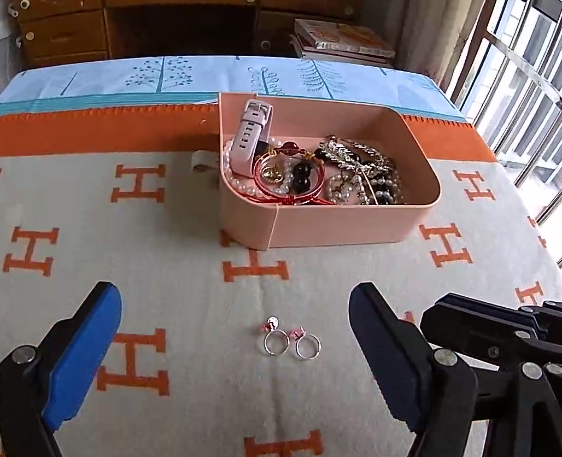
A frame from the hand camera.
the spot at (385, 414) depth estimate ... 7.4 inches.
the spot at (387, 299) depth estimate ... 9.4 inches.
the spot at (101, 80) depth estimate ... 13.8 inches.
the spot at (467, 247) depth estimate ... 11.0 inches.
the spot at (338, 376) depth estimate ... 7.8 inches.
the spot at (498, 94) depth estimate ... 28.7 inches.
